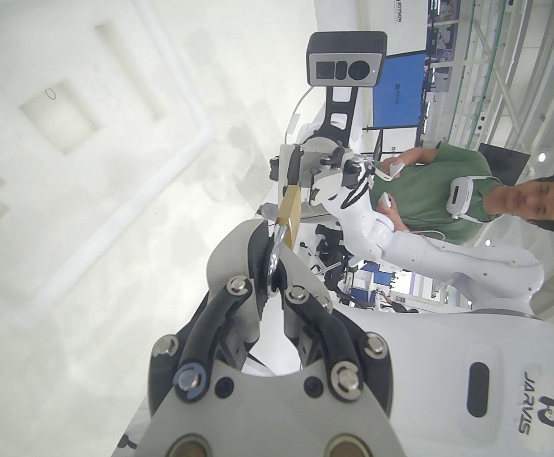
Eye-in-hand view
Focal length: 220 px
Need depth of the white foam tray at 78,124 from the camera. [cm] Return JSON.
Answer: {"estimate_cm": 17.5}
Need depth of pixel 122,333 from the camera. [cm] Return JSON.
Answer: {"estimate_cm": 27.3}
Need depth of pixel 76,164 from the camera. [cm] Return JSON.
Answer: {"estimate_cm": 17.9}
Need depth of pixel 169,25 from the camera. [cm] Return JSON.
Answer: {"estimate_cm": 25.7}
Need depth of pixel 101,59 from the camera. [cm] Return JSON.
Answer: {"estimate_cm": 17.9}
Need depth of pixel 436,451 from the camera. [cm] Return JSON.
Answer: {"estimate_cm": 24.9}
